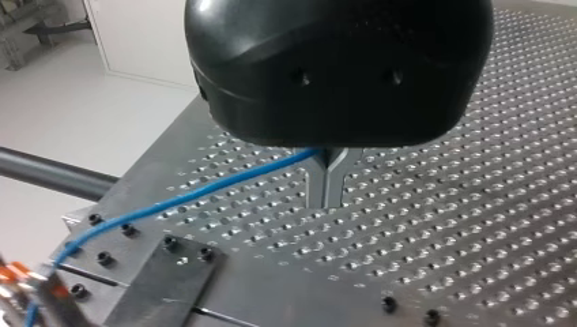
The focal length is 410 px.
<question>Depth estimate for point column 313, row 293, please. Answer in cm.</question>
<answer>30.1</answer>
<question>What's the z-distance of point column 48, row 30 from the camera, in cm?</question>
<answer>190.4</answer>
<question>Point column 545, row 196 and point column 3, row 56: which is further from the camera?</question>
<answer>point column 3, row 56</answer>
